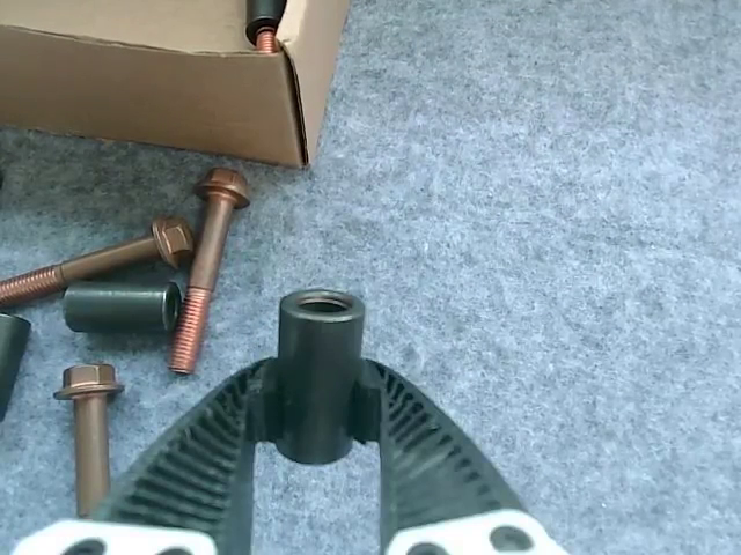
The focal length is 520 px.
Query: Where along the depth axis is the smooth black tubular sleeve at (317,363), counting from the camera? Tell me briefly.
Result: 0.11m or so.
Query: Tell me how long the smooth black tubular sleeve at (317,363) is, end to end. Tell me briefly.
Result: close to 0.04m
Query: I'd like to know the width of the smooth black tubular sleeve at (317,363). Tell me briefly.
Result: That'd be about 0.02m.
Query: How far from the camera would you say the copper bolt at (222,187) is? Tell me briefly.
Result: 0.19m, roughly.
